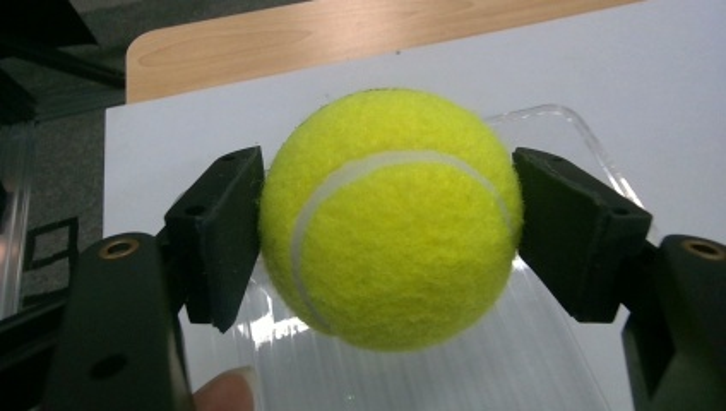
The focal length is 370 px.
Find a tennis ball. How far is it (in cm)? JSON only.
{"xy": [391, 201], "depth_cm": 7.9}
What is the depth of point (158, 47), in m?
0.303
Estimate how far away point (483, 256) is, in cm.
8.5
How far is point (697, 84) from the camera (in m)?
0.251
